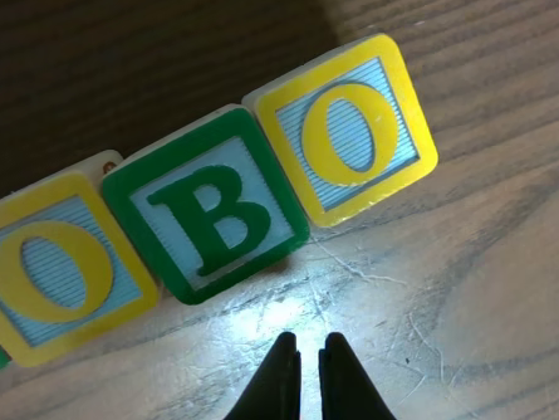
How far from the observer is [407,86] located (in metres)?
0.078

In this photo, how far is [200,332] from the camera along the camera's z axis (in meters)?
0.117

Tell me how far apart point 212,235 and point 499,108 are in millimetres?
92

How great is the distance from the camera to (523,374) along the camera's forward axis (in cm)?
14.4

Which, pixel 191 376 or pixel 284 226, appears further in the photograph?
pixel 191 376

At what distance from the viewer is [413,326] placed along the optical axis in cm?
13.0

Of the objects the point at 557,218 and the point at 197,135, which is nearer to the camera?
the point at 197,135

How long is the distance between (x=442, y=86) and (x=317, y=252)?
58mm

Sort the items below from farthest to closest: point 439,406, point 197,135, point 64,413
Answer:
point 439,406 → point 64,413 → point 197,135

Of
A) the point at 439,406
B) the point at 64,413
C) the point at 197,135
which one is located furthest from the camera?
the point at 439,406

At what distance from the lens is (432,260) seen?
0.124 m

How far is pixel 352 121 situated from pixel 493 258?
82 millimetres

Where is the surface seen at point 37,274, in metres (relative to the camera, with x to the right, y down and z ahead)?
(-0.043, 0.012, 0.076)

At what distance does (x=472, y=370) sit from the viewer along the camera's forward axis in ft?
0.456

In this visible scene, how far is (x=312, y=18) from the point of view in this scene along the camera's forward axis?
100 mm

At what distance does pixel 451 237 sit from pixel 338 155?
0.208 feet

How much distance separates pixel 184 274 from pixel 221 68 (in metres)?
0.051

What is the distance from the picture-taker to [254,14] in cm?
9.8

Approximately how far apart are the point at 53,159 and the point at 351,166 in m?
0.070

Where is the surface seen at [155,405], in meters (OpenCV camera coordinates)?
(-0.036, 0.057, 0.121)

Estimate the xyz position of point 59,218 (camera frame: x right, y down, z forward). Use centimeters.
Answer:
(-3.8, 0.1, 7.4)

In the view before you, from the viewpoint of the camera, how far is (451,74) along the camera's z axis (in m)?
0.110

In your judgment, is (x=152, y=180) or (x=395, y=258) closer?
(x=152, y=180)
